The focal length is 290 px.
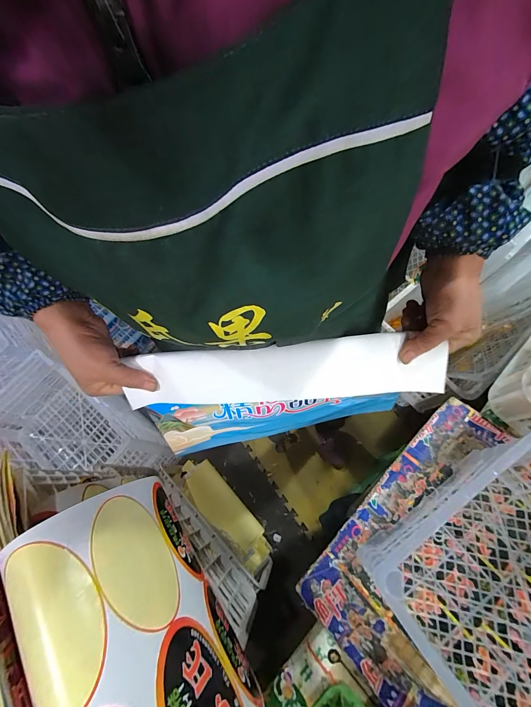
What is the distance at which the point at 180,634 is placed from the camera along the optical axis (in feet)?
1.01

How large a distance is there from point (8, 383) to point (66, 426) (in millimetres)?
246

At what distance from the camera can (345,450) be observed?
1245mm

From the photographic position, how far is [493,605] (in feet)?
1.39

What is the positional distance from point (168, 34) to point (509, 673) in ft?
2.31

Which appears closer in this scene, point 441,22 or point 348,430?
point 441,22

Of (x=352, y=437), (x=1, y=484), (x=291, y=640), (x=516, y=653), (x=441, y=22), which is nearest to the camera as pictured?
(x=441, y=22)

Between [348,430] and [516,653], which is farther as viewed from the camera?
[348,430]

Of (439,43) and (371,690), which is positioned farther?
(371,690)

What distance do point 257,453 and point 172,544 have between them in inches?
35.87

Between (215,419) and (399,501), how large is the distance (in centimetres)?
34.1

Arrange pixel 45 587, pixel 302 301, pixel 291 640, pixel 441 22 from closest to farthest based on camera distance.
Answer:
pixel 441 22 → pixel 302 301 → pixel 45 587 → pixel 291 640

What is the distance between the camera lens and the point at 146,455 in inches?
41.40

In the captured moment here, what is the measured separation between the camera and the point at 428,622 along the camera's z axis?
425 mm

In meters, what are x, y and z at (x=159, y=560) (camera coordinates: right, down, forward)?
(-0.125, 0.243, 0.345)

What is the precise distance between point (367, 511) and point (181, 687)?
1.110ft

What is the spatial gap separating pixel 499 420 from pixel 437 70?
587 millimetres

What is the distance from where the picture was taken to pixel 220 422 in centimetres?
46.9

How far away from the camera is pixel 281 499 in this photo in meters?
1.19

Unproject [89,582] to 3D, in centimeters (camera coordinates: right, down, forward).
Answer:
(-17.4, 22.7, 29.1)

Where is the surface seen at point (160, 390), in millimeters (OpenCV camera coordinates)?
(-127, 45, 356)

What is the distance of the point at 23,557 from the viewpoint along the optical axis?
11.22 inches

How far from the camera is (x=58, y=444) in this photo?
3.673 feet
